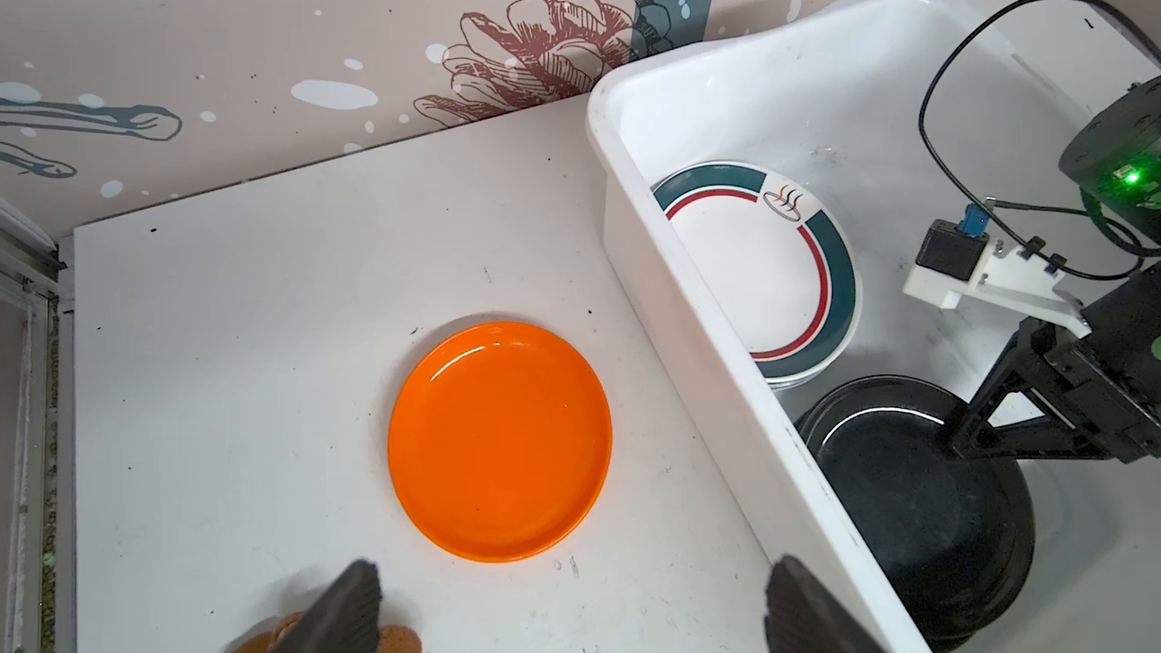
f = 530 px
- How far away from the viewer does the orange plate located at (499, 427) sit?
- 370 mm.
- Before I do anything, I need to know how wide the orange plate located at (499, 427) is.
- 151 mm.
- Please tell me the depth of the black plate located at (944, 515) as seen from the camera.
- 353 mm.
